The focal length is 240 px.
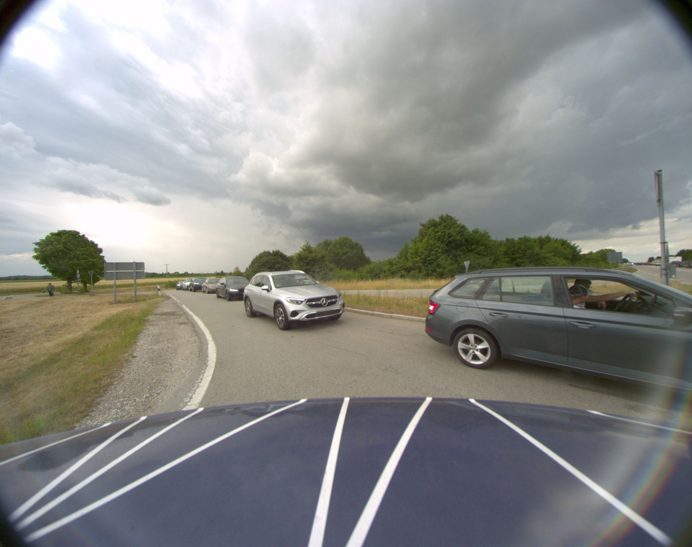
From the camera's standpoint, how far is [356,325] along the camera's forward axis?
7.26 m

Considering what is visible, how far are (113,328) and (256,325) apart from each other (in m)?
5.35

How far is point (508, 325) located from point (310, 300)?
4.43 metres

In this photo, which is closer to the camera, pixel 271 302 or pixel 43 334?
pixel 271 302

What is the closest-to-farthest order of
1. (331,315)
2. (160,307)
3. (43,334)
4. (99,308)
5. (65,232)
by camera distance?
(331,315) → (43,334) → (160,307) → (99,308) → (65,232)

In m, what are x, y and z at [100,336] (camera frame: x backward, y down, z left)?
(-7.52, 1.87, 7.64)

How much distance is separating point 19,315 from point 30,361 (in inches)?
498

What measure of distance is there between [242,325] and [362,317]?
4035 mm

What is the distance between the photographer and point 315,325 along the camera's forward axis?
24.7 feet

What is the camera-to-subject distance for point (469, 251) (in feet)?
115

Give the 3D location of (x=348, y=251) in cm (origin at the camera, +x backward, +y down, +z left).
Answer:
(-4010, -402, -19)

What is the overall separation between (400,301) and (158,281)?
79.9m

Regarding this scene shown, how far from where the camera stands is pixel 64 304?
17971mm

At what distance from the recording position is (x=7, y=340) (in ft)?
24.3

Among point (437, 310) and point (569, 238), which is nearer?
point (437, 310)

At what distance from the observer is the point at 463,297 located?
3.86 m

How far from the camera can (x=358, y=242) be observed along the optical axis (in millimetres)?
41529

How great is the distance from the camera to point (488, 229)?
35.0 m

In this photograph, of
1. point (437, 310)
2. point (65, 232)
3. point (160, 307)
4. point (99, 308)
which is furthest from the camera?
point (65, 232)

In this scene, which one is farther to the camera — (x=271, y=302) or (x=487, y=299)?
(x=271, y=302)

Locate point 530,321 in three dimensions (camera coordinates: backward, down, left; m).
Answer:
(-3.10, 0.58, -2.34)

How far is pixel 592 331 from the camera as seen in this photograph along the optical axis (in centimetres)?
276

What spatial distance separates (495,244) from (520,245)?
515cm
